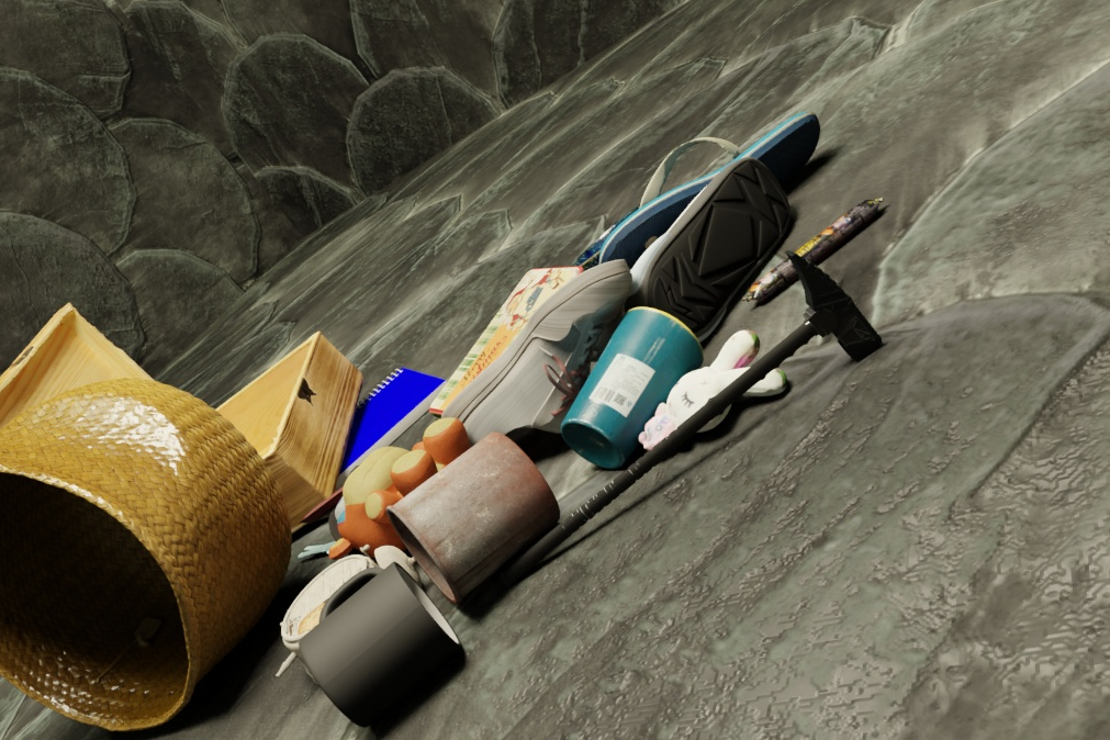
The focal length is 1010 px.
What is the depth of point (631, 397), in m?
0.79
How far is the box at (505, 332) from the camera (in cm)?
105.5
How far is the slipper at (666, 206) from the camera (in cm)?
105.8
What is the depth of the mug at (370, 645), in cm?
73.5
